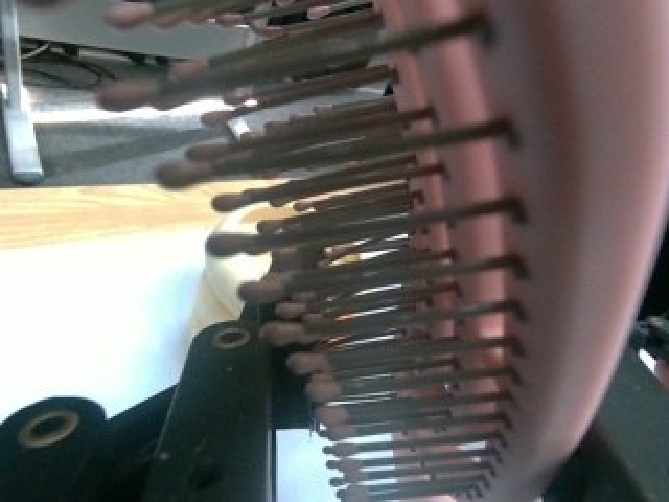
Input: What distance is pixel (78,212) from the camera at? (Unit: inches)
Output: approx. 15.4 inches
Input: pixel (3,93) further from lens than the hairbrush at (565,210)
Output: yes
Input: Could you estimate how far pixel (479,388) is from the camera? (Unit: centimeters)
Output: approx. 6.5 centimeters
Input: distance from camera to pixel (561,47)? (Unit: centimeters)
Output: approx. 3.7 centimeters
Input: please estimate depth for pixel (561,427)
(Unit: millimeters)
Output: approx. 61 millimeters
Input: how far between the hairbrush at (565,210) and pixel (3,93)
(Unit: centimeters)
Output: approx. 187.7 centimeters
